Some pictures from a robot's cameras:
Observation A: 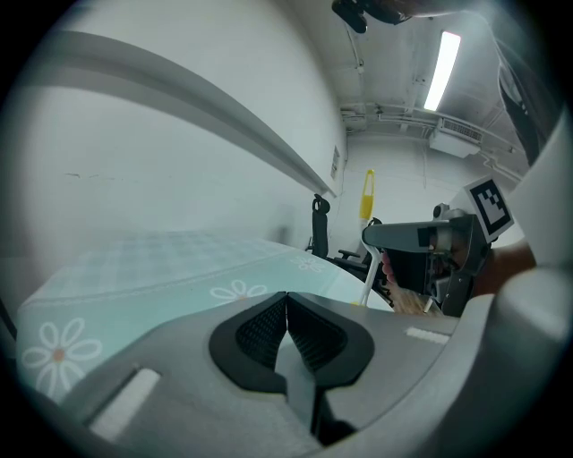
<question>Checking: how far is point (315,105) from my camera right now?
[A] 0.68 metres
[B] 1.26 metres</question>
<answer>B</answer>
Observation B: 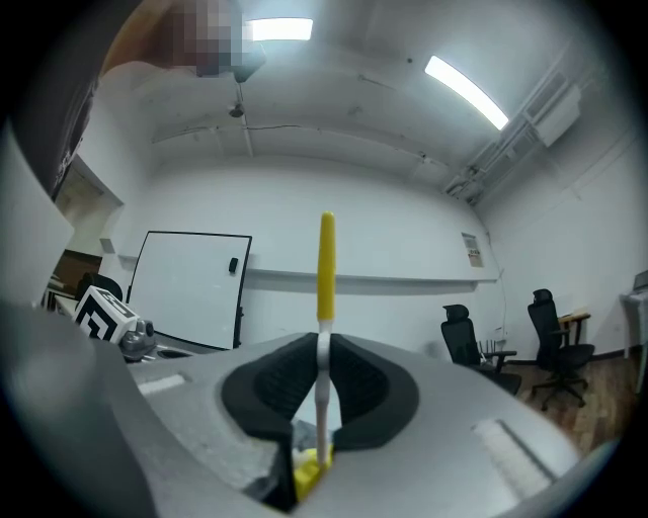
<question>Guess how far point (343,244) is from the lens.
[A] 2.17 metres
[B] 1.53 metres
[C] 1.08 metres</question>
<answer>B</answer>
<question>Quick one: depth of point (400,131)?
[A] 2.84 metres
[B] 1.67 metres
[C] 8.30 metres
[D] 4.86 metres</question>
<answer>B</answer>
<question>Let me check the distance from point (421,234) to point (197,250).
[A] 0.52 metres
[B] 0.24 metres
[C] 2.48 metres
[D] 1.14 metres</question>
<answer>C</answer>
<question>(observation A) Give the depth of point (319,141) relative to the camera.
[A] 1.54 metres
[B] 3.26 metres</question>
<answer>A</answer>
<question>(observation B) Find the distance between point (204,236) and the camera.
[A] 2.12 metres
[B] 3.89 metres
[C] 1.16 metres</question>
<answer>C</answer>
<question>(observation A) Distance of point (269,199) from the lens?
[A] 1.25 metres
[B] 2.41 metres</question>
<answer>A</answer>
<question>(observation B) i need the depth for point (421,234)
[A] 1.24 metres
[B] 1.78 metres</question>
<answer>B</answer>
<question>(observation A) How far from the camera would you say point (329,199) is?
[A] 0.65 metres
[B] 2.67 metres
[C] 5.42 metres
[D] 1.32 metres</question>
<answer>B</answer>
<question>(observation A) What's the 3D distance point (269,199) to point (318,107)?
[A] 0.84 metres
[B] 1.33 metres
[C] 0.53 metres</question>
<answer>B</answer>
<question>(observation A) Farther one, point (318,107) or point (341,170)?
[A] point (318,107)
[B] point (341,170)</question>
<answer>B</answer>
